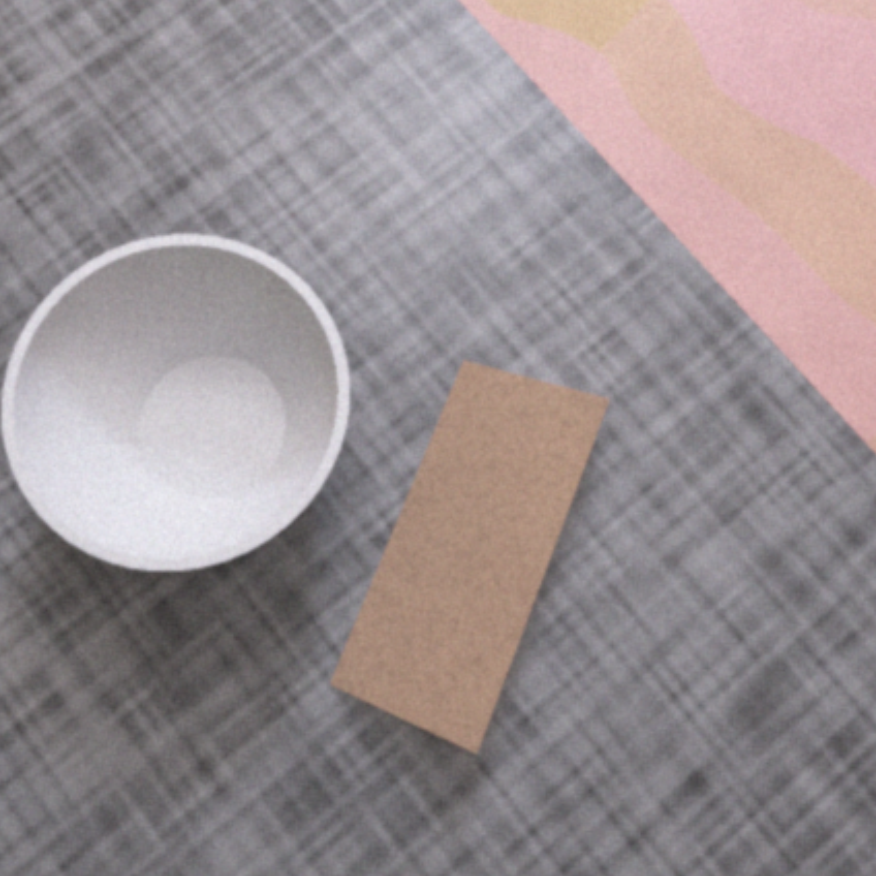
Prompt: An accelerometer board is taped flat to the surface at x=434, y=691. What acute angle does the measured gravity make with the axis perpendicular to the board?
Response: 20 degrees

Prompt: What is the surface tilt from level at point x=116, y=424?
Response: 49 degrees

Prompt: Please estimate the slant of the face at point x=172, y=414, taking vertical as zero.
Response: 90 degrees

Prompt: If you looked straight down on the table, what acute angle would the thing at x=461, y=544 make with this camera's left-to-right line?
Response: 68 degrees

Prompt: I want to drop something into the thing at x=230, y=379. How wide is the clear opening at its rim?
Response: 4.2 inches

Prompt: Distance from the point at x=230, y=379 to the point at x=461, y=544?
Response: 4.3 inches

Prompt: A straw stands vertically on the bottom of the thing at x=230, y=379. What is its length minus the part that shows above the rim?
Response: 1.7 inches

